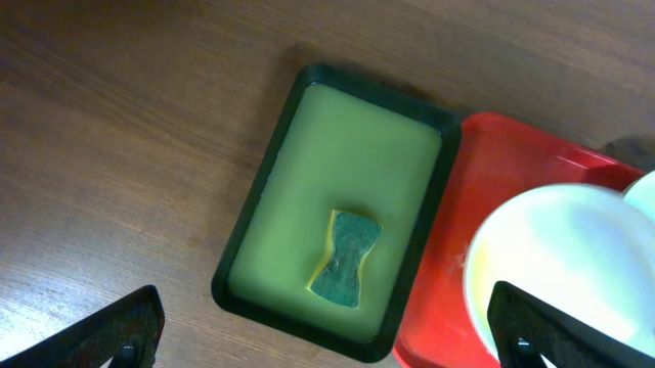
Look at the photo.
How far forward must the end effector still travel before its fingertips come level with the dark green tray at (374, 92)? A rough figure will do. ~31 centimetres.
How far forward must the end effector still travel before its fingertips come level with the sponge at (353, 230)? A rough figure will do. ~23 centimetres.
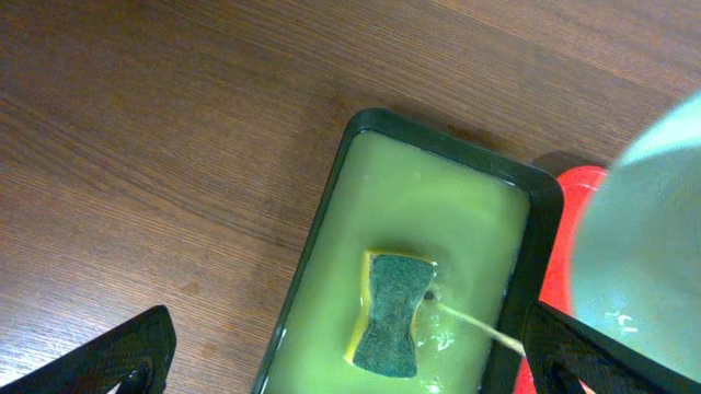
How far forward must the end effector still travel before its fingertips come level with the sponge? A rough figure will do. ~15 centimetres.
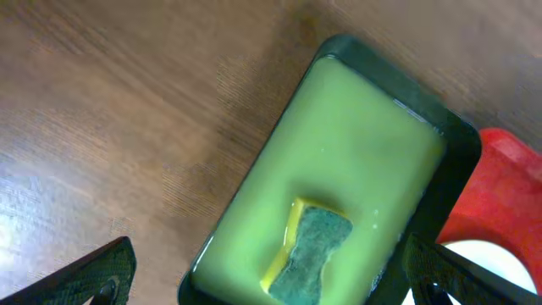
How far forward must the end effector still travel before its fingertips come level with the red tray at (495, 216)? A rough figure will do. ~18 centimetres.
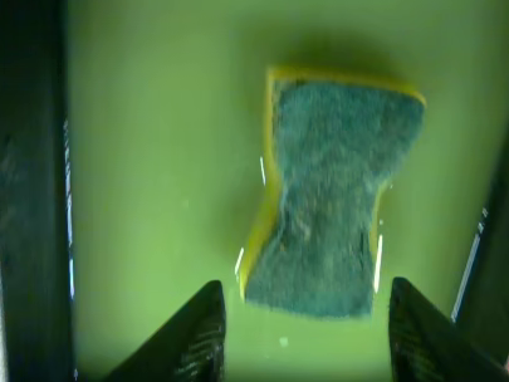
How far forward must the end effector still travel before its fingertips come level with the sponge? A rough figure will do. ~6 centimetres.
